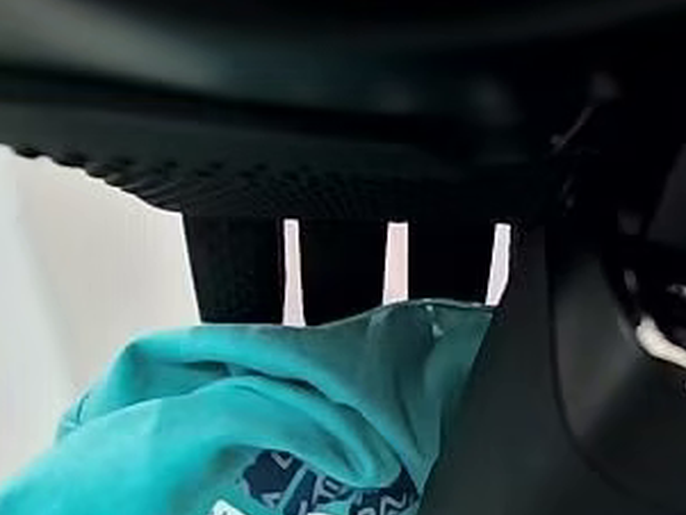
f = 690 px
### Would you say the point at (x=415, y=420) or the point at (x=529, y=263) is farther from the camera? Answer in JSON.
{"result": "point at (x=415, y=420)"}

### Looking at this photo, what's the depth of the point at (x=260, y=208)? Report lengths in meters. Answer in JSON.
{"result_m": 0.093}

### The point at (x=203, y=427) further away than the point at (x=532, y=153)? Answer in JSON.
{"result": true}

